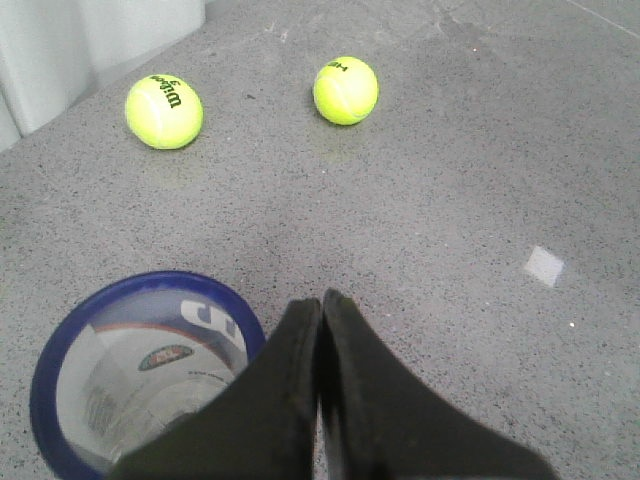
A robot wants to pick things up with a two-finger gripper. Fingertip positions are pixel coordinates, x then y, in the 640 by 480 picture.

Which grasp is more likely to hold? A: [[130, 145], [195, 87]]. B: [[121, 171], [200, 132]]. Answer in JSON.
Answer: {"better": "A", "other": "slips"}

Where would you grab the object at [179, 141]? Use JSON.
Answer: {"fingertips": [[115, 120], [213, 111]]}

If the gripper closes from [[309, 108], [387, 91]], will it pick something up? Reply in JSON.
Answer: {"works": true}

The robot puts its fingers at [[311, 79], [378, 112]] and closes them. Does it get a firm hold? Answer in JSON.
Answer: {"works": true}

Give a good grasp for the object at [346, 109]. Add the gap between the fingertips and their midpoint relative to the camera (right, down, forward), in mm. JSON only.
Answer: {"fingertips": [[304, 92], [385, 97]], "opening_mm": 85, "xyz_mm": [25, -126, 503]}

